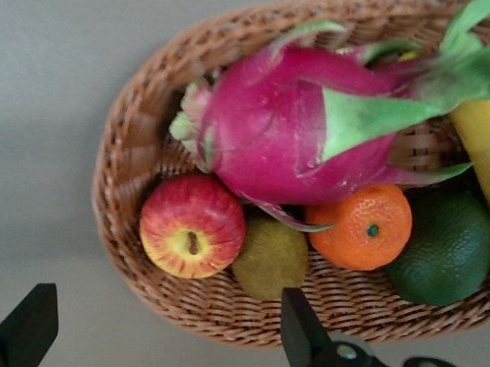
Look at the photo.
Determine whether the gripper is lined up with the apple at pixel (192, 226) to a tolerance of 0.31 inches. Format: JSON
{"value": false}
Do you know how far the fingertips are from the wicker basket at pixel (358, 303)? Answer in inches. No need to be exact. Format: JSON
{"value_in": 8}
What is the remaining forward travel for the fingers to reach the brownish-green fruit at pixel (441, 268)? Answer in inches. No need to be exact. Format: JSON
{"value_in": 4}
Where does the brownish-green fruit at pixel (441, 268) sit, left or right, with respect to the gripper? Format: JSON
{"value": "right"}
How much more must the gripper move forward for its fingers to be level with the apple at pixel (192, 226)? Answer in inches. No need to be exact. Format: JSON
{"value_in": 3}
